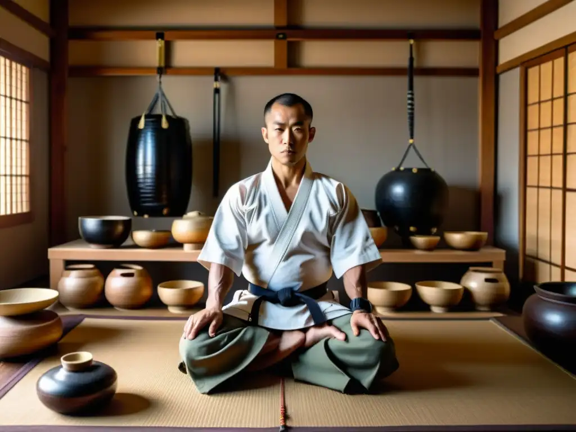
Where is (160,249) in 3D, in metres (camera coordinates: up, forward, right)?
(-0.25, 4.00, -0.94)

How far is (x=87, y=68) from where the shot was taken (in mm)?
4551

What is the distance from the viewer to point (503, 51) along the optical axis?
175 inches

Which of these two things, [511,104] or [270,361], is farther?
[511,104]

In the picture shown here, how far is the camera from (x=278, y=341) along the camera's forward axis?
7.98ft

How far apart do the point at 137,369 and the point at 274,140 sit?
4.05 feet

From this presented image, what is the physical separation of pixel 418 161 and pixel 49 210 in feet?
10.3

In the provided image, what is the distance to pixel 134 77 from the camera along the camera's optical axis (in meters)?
4.61

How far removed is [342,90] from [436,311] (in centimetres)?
200

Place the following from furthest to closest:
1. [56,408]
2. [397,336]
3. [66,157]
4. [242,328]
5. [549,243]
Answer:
[66,157] → [549,243] → [397,336] → [242,328] → [56,408]

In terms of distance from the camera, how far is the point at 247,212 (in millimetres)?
2521

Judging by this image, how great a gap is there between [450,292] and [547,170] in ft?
3.69

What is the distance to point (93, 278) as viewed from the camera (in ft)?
12.3

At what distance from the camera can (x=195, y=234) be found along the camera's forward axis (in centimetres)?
394

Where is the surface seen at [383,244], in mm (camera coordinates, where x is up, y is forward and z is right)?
(-243, 4543, 805)

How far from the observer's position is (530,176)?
4.11 meters

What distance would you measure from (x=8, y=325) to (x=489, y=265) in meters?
3.43

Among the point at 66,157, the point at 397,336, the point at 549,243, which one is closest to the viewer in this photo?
the point at 397,336

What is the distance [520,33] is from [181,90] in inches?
108

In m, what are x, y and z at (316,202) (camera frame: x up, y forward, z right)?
(0.06, 2.53, 0.13)

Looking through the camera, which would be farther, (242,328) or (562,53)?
(562,53)

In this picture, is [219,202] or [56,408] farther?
[219,202]

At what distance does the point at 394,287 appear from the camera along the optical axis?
3818 millimetres
